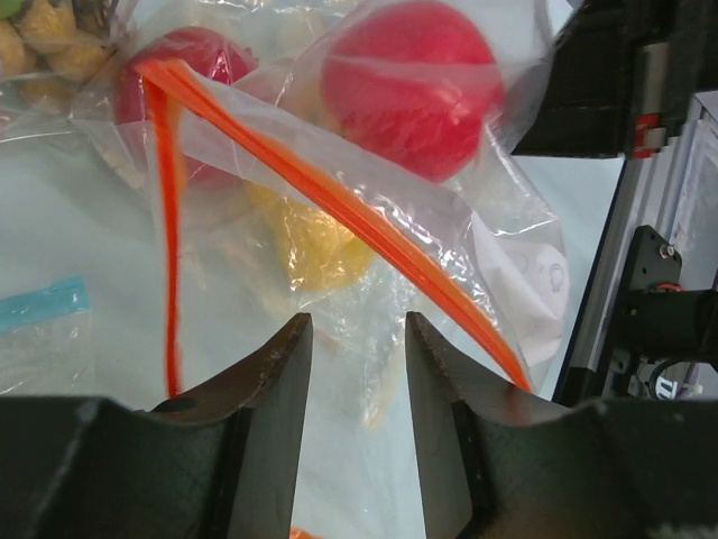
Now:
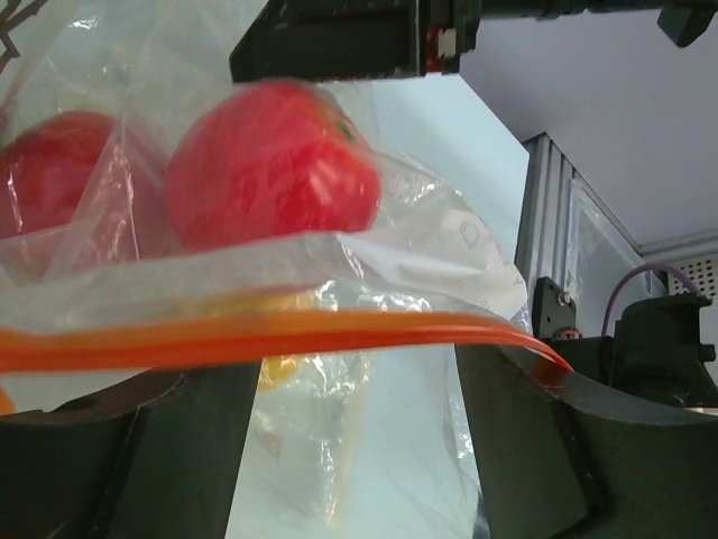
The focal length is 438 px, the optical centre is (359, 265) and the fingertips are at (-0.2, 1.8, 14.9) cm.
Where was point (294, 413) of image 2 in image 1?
[351, 325]
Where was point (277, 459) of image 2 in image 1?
[332, 361]
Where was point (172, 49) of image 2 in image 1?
out of view
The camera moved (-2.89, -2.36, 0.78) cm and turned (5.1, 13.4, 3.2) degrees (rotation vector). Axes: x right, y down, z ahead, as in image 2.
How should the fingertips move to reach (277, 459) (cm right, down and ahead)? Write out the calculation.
In image 1: (332, 361)
Lens distortion: small
Without the rotation = (332, 361) rotated by (-5.1, -13.4, -3.2) degrees = (231, 412)
Disparity in y = 412 - 459 = -47 px
Pixels from centre = 412 - 265 = 147 px
Depth = (focal length × move down - pixels from centre × move ahead) / disparity = (438 × (-2.36) - 147 × 0.78) / (-47) = (-1033.68 - 114.66) / (-47) = -1148.34 / (-47) = 24.4 cm
Right of the camera ≈ -4.6 cm
Down from the camera ≈ 11.0 cm
From the fingertips = (right, down, depth) - fingertips = (-4.6, 11.0, 24.4) - (-0.2, 1.8, 14.9) = (-4.4, 9.2, 9.5) cm
If I closed now, would that point be between the fingertips? no
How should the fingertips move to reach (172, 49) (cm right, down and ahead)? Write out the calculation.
In image 1: out of view, so can't triangulate
Estimated depth ≈ 25.9 cm
Right of the camera = (x - centre x) × depth / focal length = (172 - 359) × 25.9 / 438 = -11.1 cm
Down from the camera = (y - centre y) × depth / focal length = (49 - 265) × 25.9 / 438 = -12.8 cm
From the fingertips = (right, down, depth) - fingertips = (-11.1, -12.8, 25.9) - (-0.2, 1.8, 14.9) = (-10.9, -14.6, 11.0) cm
If I closed now, would that point be between the fingertips? no
